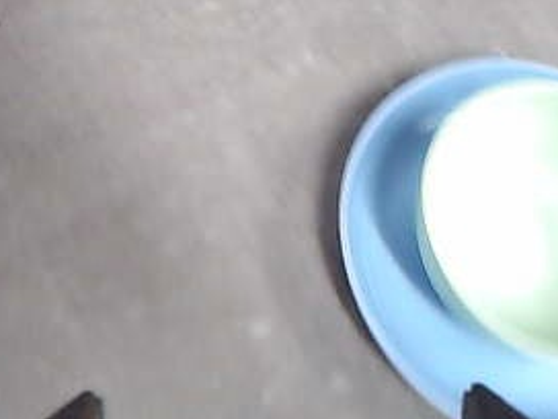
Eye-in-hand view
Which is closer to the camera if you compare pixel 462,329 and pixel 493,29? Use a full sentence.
From the camera's viewpoint, the closer of pixel 462,329 and pixel 493,29 is pixel 462,329.
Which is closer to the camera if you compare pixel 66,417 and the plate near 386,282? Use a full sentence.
From the camera's viewpoint, the closer of pixel 66,417 and the plate near 386,282 is pixel 66,417.
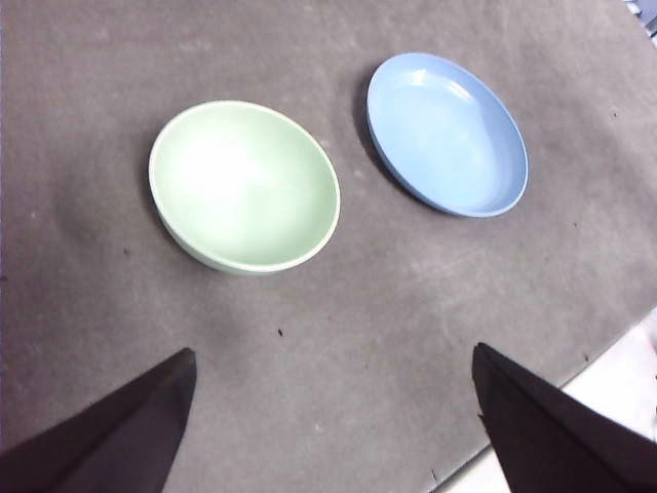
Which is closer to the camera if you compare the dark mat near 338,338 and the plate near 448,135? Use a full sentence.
From the camera's viewpoint, the closer of the dark mat near 338,338 and the plate near 448,135 is the dark mat.
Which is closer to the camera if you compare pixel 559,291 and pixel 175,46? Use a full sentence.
From the camera's viewpoint, the closer of pixel 559,291 and pixel 175,46 is pixel 175,46.
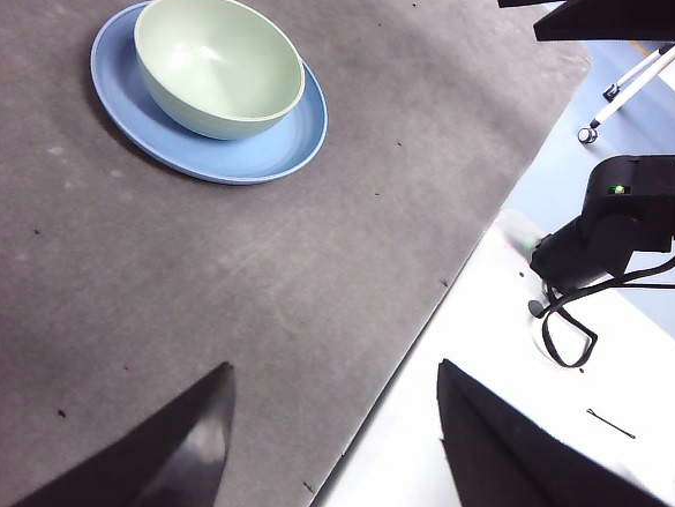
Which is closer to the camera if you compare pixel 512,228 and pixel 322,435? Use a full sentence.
From the camera's viewpoint, the closer of pixel 512,228 and pixel 322,435 is pixel 322,435.
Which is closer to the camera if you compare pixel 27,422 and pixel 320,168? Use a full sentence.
From the camera's viewpoint, the closer of pixel 27,422 and pixel 320,168 is pixel 27,422.
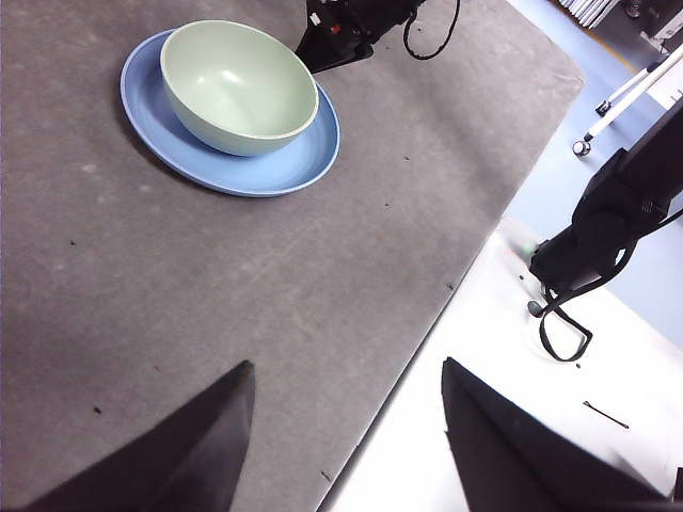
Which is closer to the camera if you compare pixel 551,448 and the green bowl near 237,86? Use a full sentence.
From the camera's viewpoint, the closer of pixel 551,448 and the green bowl near 237,86 is pixel 551,448.
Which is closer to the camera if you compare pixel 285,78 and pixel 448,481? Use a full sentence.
From the camera's viewpoint, the closer of pixel 285,78 and pixel 448,481 is pixel 448,481.
